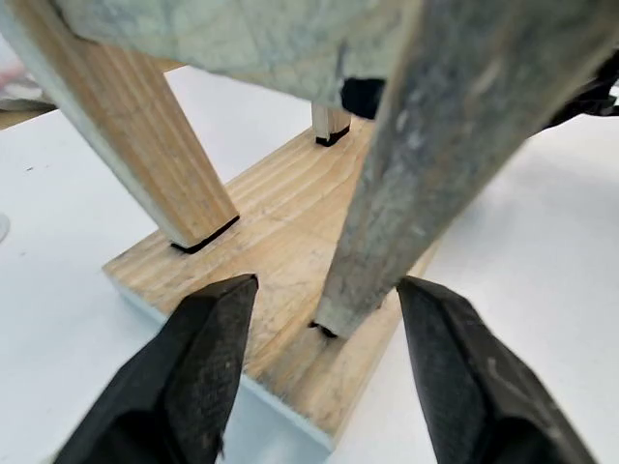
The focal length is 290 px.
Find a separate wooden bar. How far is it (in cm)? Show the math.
Position in the image: (112, 92)
Edge pixels: (84, 137), (161, 73)
Span in pixels = sqrt((161 - 84)^2 + (137 - 73)^2) = 100 px
Physical span ≈ 3.7 cm
Depth = focal length * physical span / span in pixels = 290 * 3.7 / 100 = 10.7 cm
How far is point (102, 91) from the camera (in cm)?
9.8
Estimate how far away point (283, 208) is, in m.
0.179
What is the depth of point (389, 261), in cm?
7.3
